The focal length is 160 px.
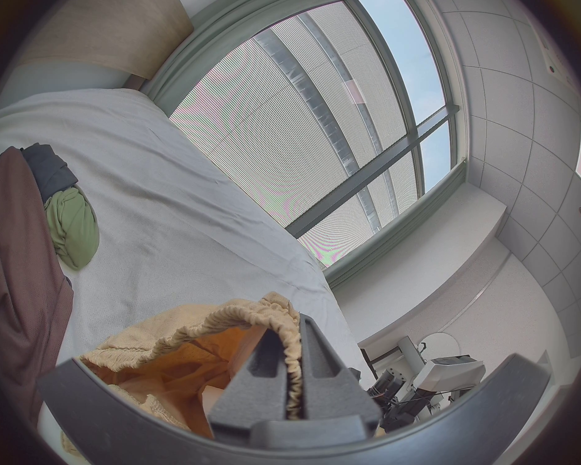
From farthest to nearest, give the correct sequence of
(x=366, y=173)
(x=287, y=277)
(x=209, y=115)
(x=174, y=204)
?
(x=366, y=173) → (x=209, y=115) → (x=287, y=277) → (x=174, y=204)

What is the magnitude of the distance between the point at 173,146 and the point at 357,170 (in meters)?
1.473

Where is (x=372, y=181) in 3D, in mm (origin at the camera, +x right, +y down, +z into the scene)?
(808, -501, 1427)

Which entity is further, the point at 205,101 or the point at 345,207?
the point at 345,207

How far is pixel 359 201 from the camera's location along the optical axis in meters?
1.522

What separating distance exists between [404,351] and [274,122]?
2762 mm

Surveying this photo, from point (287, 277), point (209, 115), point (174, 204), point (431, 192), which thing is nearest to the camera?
point (174, 204)

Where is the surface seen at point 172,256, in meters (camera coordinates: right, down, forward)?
(-0.262, 0.054, 0.305)

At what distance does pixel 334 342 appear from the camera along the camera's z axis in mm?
685

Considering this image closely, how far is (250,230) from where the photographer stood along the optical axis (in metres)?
0.759

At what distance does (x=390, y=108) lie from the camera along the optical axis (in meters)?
1.108

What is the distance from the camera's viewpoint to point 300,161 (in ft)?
4.068

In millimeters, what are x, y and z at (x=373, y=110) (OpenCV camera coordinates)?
(733, -1072, 1098)

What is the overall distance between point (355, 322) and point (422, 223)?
5.230 feet

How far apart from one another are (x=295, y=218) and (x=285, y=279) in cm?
91.6

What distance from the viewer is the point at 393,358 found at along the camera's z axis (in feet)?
5.130

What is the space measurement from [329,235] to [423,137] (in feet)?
4.855

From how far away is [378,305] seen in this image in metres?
1.678

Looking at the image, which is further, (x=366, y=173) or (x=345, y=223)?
(x=345, y=223)

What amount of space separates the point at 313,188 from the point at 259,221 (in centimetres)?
70.9

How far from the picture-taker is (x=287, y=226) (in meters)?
1.594

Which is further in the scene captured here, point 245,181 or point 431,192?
point 431,192

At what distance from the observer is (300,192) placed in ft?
4.638
